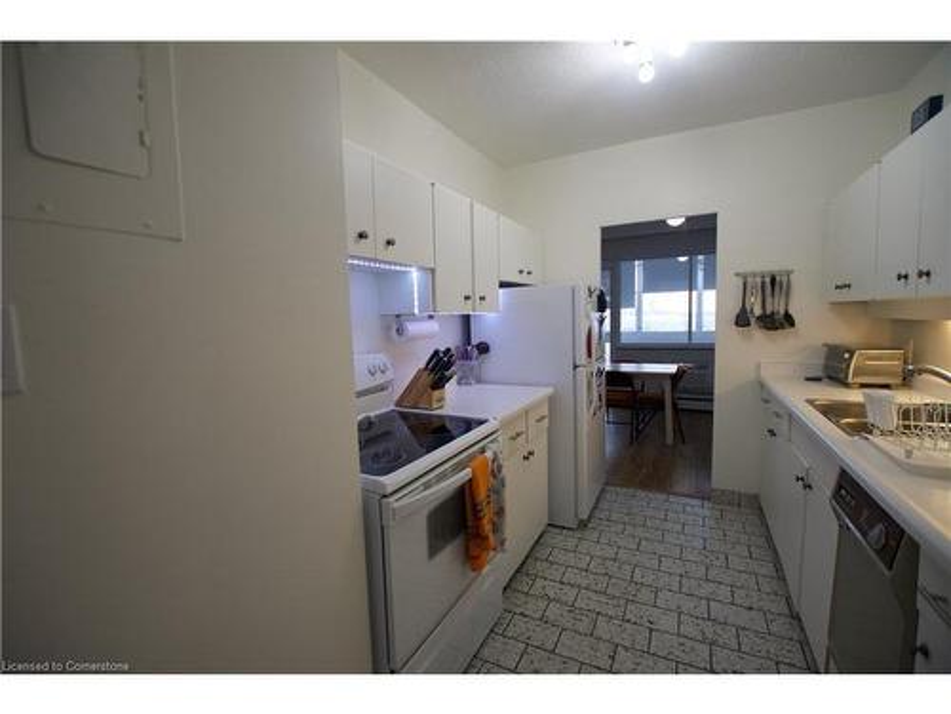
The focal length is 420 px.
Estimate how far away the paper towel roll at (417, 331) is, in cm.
228.1
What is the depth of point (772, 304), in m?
2.635
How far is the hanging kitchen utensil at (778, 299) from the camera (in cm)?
262.9
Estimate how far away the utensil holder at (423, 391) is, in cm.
211.7
